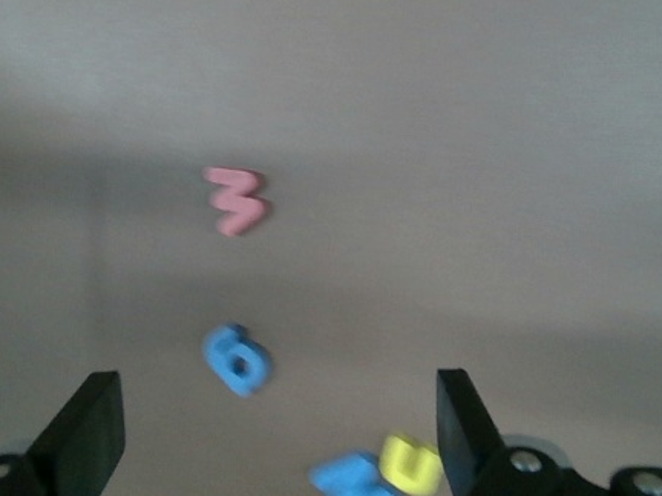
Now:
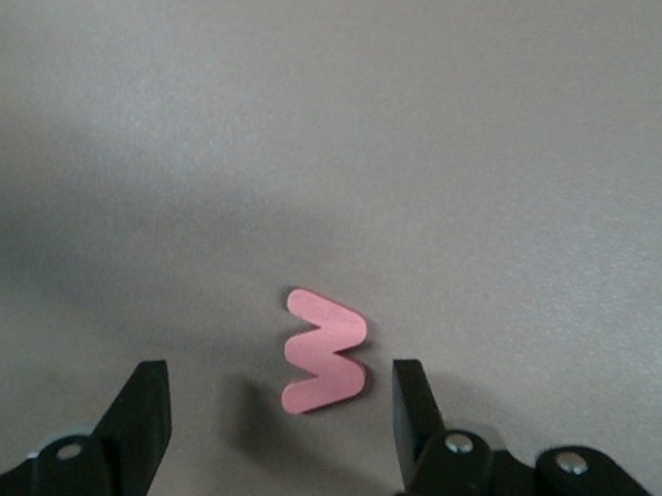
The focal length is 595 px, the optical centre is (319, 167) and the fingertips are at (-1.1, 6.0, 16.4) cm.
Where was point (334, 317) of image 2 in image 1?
[236, 177]
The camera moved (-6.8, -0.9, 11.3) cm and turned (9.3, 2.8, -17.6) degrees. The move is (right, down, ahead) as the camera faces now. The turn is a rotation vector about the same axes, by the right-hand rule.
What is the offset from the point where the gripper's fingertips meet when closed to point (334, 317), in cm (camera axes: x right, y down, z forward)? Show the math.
In image 1: (236, 177)
Lens distortion: small
Without the rotation = (236, 177) rotated by (-9.3, -2.8, 17.6) degrees = (191, 243)
Parallax in x = 191 - 334 = -143 px
Pixels from centre = 191 - 319 = -128 px
Depth = (focal length * move right - pixels from centre * move ahead) / parallax = (595 * (-6.8) - (-128) * 11.3) / (-143) = (-4046 - (-1446.4)) / (-143) = -2599.6 / (-143) = 18.2 cm
Right of the camera = (x - centre x) * depth / focal length = (334 - 319) * 18.2 / 595 = 0.5 cm
Down from the camera = (y - centre y) * depth / focal length = (317 - 167) * 18.2 / 595 = 4.6 cm
Offset = (right, down, depth) - fingertips = (0.5, 4.6, 18.2) - (-1.1, 6.0, 16.4) = (1.6, -1.4, 1.8) cm
Between the fingers? no
